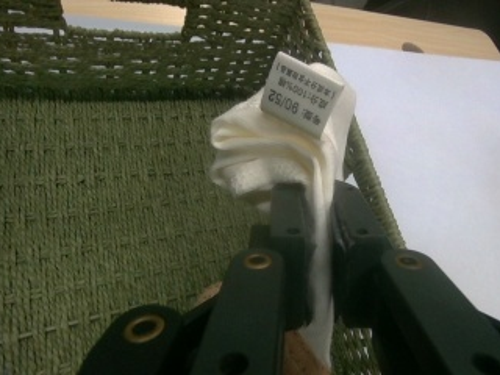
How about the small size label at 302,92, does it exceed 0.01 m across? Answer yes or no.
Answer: Yes
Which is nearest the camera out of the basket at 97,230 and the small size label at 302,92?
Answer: The small size label
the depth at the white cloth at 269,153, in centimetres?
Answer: Around 10.9 cm
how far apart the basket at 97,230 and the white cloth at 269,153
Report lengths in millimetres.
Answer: Around 188 mm
